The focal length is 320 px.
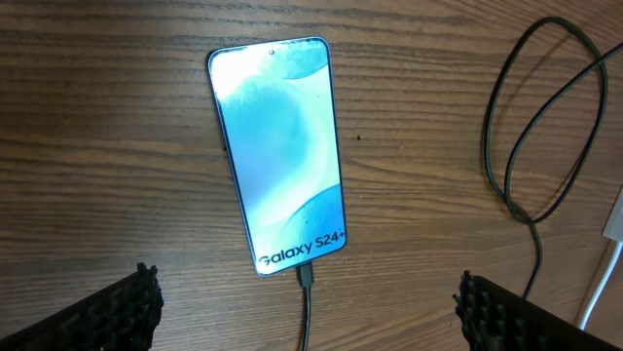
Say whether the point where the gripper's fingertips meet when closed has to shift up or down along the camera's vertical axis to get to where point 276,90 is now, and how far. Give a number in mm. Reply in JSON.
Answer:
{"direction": "up", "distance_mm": 87}

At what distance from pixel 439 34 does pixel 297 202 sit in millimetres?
167

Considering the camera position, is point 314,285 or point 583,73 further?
point 583,73

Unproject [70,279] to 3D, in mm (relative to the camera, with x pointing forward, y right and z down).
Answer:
(190, -147, 62)

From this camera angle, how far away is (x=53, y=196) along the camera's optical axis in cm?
17.3

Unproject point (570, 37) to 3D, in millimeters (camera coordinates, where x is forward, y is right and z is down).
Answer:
(298, 247, -132)

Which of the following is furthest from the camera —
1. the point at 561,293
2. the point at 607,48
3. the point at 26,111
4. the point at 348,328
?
the point at 561,293

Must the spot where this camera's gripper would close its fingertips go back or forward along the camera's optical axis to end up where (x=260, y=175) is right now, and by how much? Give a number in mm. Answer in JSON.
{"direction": "forward", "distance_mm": 114}

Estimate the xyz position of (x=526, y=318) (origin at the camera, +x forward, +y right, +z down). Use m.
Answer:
(0.067, 0.046, 0.030)

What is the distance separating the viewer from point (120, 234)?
7.60 inches

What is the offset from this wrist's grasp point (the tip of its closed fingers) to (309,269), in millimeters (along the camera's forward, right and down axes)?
(157, -2, 40)

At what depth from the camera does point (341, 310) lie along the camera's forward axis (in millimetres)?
288

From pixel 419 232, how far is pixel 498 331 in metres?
0.228

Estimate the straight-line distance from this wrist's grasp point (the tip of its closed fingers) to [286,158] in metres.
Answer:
0.127

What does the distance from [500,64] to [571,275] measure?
36.5cm

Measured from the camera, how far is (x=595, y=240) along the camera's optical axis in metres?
0.447

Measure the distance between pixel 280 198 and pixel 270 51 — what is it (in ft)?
0.312

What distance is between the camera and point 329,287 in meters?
0.274

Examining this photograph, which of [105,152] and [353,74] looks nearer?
[105,152]

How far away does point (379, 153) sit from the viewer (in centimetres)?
25.1

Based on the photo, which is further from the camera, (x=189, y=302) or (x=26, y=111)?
(x=189, y=302)

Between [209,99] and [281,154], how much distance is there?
2.20 inches

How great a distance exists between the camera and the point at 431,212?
0.968 feet

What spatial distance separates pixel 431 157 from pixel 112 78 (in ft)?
0.784

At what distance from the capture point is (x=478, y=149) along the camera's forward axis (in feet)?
0.967

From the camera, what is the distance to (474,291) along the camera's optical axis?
0.087 meters

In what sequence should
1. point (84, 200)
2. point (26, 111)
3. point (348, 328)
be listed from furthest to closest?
1. point (348, 328)
2. point (84, 200)
3. point (26, 111)
